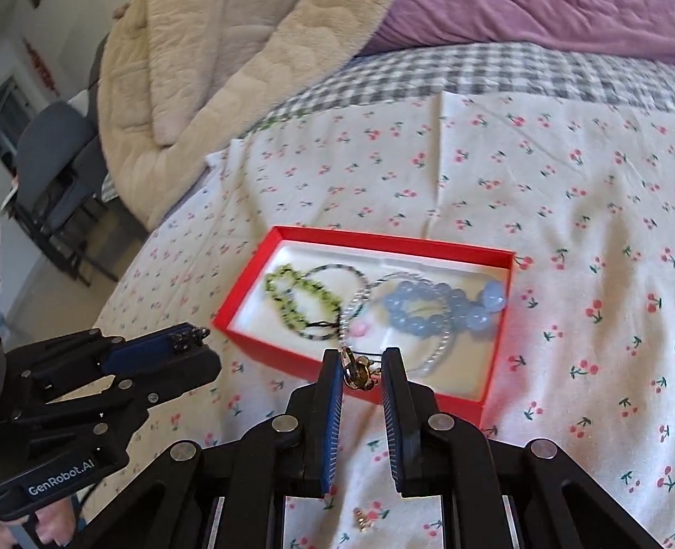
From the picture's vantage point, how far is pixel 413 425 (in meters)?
0.079

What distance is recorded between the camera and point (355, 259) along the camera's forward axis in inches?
9.22

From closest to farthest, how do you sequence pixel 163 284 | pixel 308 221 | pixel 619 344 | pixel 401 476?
1. pixel 401 476
2. pixel 619 344
3. pixel 308 221
4. pixel 163 284

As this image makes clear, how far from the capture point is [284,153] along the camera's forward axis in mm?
409

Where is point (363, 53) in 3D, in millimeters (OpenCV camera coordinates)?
(39, -405, 518)

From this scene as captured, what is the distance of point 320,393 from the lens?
0.094 m

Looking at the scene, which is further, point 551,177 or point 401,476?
point 551,177

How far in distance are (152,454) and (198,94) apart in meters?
0.648

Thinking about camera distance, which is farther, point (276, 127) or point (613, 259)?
point (276, 127)

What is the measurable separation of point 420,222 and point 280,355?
0.515 ft

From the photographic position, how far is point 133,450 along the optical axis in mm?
256

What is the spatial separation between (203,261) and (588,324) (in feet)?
1.283

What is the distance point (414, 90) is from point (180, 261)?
37.5 centimetres

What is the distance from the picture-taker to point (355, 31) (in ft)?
1.471

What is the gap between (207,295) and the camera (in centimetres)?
33.4

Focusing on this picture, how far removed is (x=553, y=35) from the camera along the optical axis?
1.083ft

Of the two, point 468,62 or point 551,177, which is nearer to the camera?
point 551,177

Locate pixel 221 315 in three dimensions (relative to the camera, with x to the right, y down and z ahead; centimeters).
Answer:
(-8.1, 2.8, 22.5)

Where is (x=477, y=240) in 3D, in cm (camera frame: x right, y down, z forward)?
(10.5, -2.5, 23.5)

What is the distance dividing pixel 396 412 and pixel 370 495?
4.96 inches

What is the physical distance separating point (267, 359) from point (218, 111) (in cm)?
48.6

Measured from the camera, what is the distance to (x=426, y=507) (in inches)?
5.98

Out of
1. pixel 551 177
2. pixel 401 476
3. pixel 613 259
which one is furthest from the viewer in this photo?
pixel 551 177
